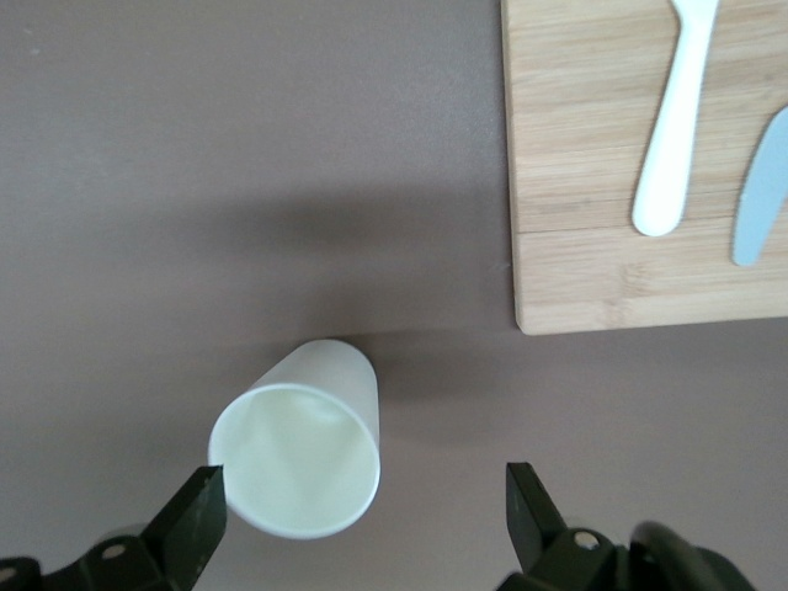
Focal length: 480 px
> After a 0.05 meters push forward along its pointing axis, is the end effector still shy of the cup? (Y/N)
Y.
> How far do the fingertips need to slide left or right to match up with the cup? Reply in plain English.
To be in line with the cup, the fingertips should slide 0.043 meters left.
